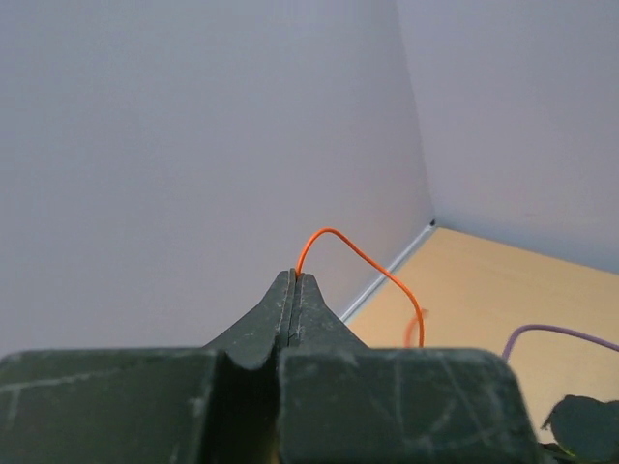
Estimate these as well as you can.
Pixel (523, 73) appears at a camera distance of 67.8 centimetres.
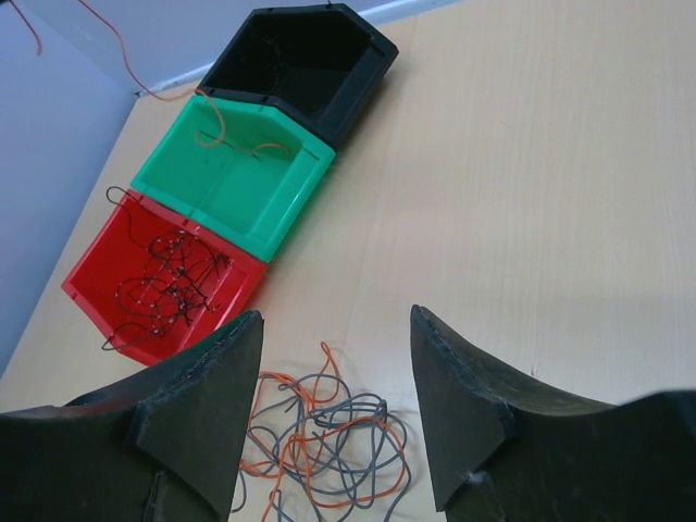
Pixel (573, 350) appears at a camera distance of 25.7 centimetres.
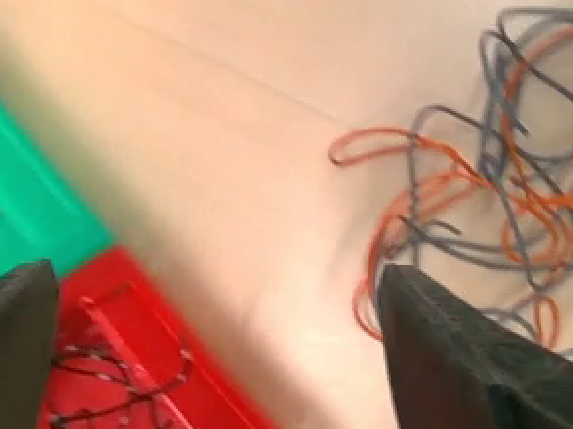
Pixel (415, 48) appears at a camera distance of 29.5 centimetres.
